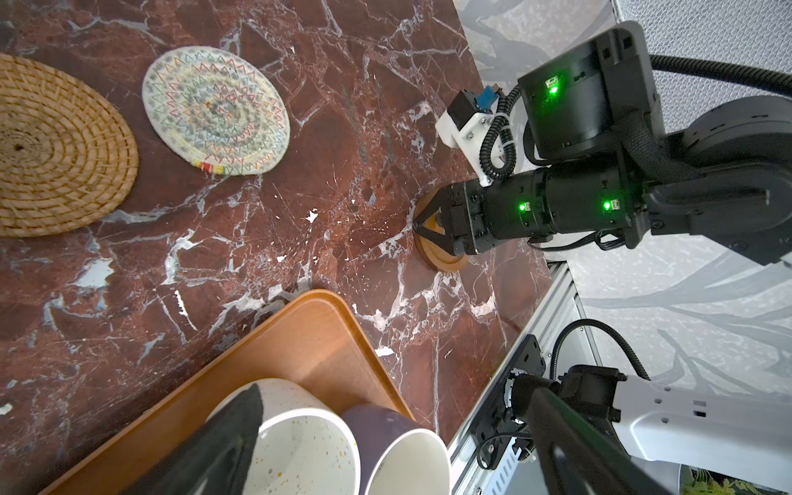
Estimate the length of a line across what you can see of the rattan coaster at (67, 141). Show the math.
Actual size ≈ 9.8 cm
Edge pixels: (69, 75), (69, 230)
Apparent size = 230 - 75 = 155 px
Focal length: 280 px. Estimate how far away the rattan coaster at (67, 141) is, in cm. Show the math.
Distance = focal length · actual size / apparent size = 280 · 9.8 / 155 = 17.7 cm
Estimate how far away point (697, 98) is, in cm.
38.2
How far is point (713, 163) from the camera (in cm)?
15.6
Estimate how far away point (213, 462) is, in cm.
7.1
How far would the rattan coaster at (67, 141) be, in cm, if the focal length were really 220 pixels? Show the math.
Distance = focal length · actual size / apparent size = 220 · 9.8 / 155 = 13.9 cm
